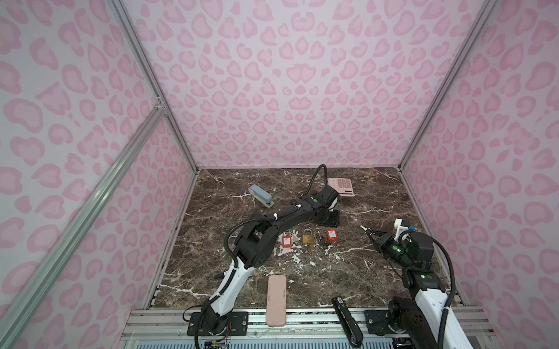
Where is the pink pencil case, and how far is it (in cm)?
(276, 287), 80.4 cm
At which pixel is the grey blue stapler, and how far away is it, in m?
(263, 197), 1.033 m
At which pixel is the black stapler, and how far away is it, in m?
(351, 328), 0.692 m
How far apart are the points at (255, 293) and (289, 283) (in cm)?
13.1
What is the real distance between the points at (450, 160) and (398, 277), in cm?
53.6
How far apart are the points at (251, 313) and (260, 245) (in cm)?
37.8
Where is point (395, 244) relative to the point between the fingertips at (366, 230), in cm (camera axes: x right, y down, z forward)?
5.3, 2.4, -10.4
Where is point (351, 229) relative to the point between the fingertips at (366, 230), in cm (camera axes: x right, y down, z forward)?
-0.8, 3.1, 17.2
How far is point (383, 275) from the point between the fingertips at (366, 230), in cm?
20.5
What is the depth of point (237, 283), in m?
0.609
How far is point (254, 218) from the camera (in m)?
0.586
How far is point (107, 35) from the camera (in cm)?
68.8
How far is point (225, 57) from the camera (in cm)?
83.8
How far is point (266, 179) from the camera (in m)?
1.177
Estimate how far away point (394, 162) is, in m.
1.255
